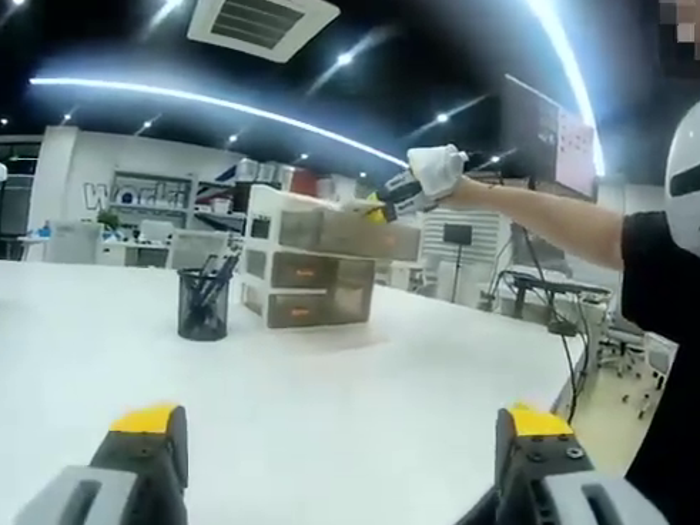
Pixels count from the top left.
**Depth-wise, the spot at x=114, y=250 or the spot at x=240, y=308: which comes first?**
the spot at x=240, y=308

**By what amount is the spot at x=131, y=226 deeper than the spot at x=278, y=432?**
3.83 m

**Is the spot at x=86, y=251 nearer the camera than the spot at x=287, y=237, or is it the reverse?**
the spot at x=287, y=237

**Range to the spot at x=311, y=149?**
5.23 m

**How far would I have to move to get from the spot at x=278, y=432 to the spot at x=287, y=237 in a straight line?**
0.32 m

